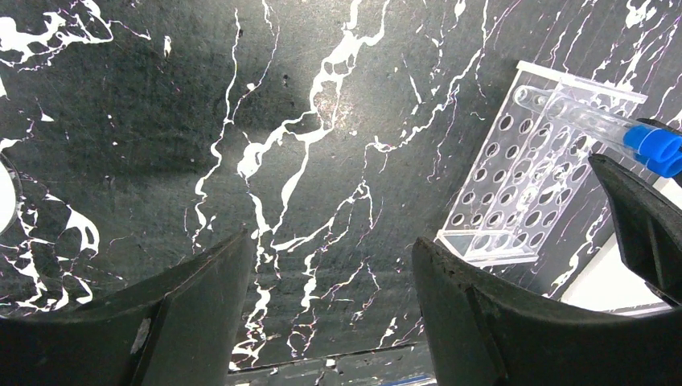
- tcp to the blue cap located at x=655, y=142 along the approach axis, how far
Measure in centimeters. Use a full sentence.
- The fingertips would draw even with the blue cap located at x=655, y=142 after a forward move of 3.1 cm.
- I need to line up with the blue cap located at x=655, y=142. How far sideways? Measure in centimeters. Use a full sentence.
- The left/right gap between the gripper fingers and the blue cap located at x=655, y=142 measures 14.1 cm right.
